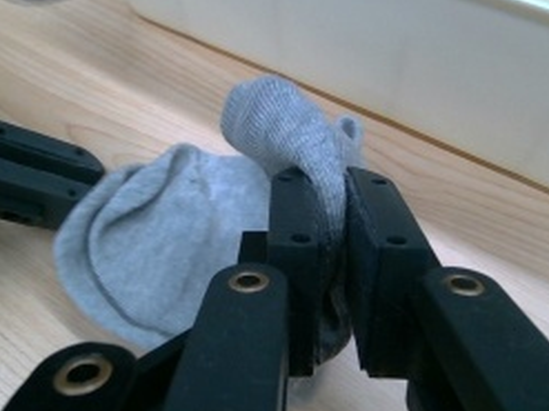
3D dist the spot at (181, 112) to the spot at (474, 387) - 8 inches
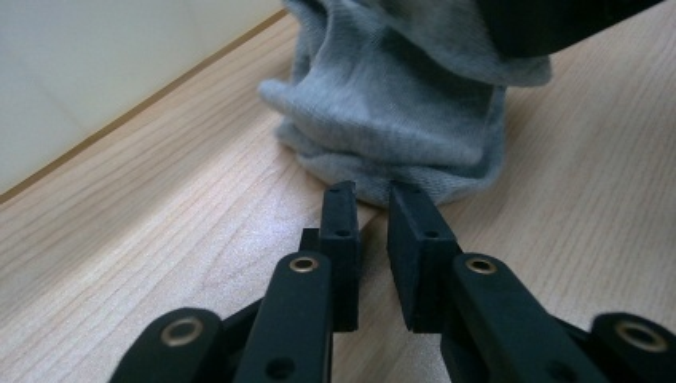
3D dist the spot at (327, 233) to the spot at (231, 29) - 5 inches
